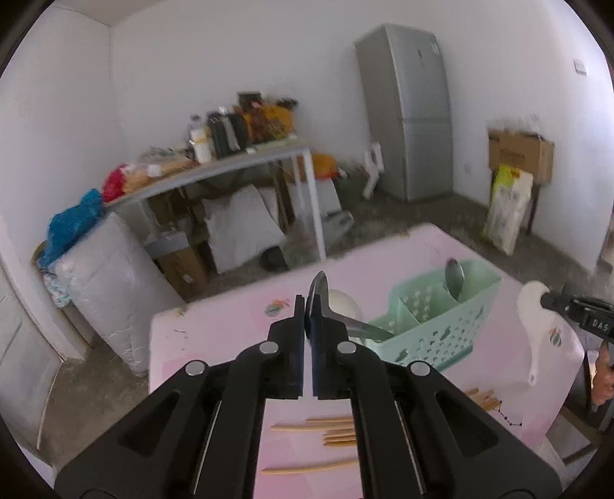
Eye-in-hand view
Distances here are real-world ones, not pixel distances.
### What distance is there between pixel (417, 183) and pixel (413, 266)?
1.67m

### hey which is further back, pixel (211, 379) or pixel (417, 183)
pixel (417, 183)

### So is pixel (146, 99) further from the camera than 3m, would you say?
no

### Would you say pixel (279, 418) or pixel (404, 160) is farther from the camera?
pixel (404, 160)

### depth check: pixel (413, 266) beyond pixel (338, 52)?
no

### Checking: how far is pixel (211, 379) from pixel (404, 160)?
2.04m

### Tell me how far it is between pixel (338, 52) and pixel (279, 418).
2.57m

